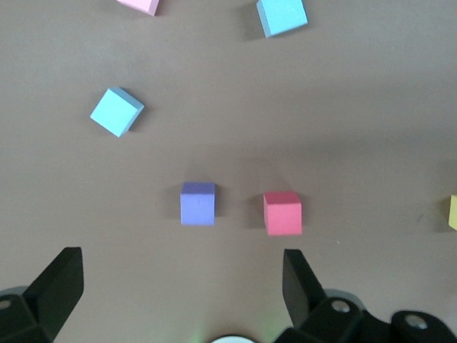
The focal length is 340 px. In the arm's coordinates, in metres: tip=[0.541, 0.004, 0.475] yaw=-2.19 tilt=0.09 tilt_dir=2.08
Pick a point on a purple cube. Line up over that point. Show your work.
Purple cube: pixel (198, 193)
Where the gripper would land: (209, 128)
Offset right in the picture ≈ -0.020 m
Offset up in the picture ≈ -0.110 m
Picture right, in the arm's axes = (cos(yaw), sin(yaw)) = (cos(-2.19), sin(-2.19)) = (-0.580, -0.814)
Picture up, in the arm's axes = (-sin(yaw), cos(yaw)) = (0.814, -0.580)
Move = offset right * picture right + offset up * picture up = -0.020 * (-0.580, -0.814) + (-0.110) * (0.814, -0.580) = (-0.078, 0.080) m
Target = tip + move = (0.541, 0.004) + (-0.078, 0.080) = (0.463, 0.084) m
Distance to move = sqrt((-0.078)^2 + 0.080^2) = 0.112 m
Lined up before the move (within 0.02 m)? 0.112 >= 0.02, so no
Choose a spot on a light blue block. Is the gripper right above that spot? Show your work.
Light blue block: pixel (116, 112)
Where the gripper would land: (209, 128)
Offset right in the picture ≈ -0.155 m
Offset up in the picture ≈ 0.039 m
Picture right, in the arm's axes = (cos(yaw), sin(yaw)) = (cos(-2.19), sin(-2.19)) = (-0.580, -0.814)
Picture up, in the arm's axes = (-sin(yaw), cos(yaw)) = (0.814, -0.580)
Move = offset right * picture right + offset up * picture up = -0.155 * (-0.580, -0.814) + 0.039 * (0.814, -0.580) = (0.122, 0.104) m
Target = tip + move = (0.541, 0.004) + (0.122, 0.104) = (0.663, 0.108) m
Distance to move = sqrt(0.122^2 + 0.104^2) = 0.160 m
Lined up (within 0.02 m)? 0.160 >= 0.02, so no
